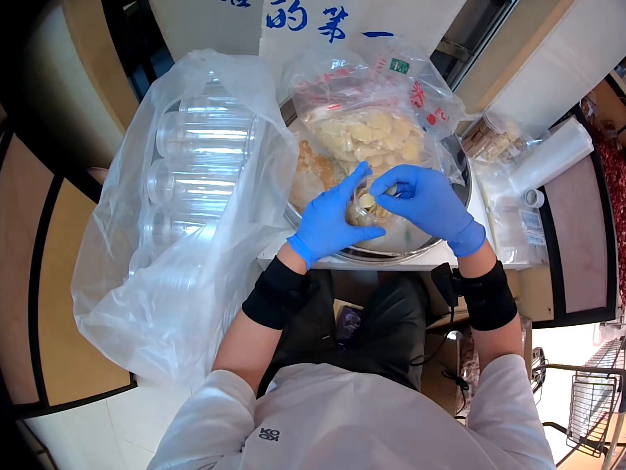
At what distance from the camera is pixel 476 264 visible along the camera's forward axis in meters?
0.269

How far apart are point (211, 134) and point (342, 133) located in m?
0.253

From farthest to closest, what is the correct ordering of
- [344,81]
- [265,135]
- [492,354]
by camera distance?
[344,81], [265,135], [492,354]

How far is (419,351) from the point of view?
519mm

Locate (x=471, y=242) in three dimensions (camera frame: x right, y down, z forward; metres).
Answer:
(0.186, 0.009, 0.254)

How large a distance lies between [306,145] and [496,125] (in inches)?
19.07

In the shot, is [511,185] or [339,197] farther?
[511,185]

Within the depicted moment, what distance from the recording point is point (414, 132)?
0.474 m

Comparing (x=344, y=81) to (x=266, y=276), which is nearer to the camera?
(x=266, y=276)

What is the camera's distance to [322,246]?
34.8 centimetres

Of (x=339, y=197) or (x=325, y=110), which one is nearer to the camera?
(x=339, y=197)

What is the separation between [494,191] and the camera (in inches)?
21.26

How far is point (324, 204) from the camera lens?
1.151ft

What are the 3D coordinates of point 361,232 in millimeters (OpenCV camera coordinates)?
(70, -4, 357)

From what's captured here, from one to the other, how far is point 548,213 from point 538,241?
10.9 cm

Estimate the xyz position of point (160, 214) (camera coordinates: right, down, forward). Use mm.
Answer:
(-268, -35, 378)

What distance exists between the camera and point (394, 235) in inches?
19.70

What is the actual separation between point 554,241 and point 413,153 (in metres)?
0.537

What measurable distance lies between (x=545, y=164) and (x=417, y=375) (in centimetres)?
67.7

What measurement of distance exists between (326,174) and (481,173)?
0.441 m

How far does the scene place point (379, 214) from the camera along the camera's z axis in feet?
1.244

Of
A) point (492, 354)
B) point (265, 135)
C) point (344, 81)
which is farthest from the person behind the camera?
point (344, 81)

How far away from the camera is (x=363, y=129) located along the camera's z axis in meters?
0.449
